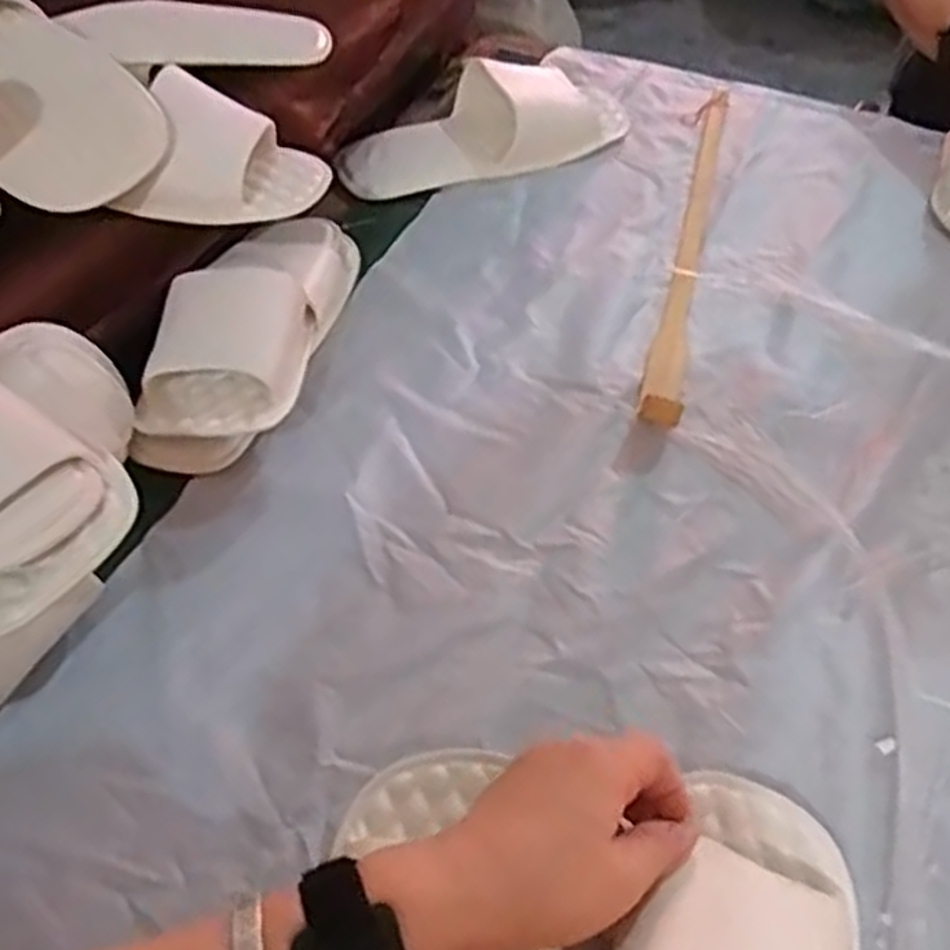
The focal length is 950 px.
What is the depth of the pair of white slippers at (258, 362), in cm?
62.6
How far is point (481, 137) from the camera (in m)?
0.80
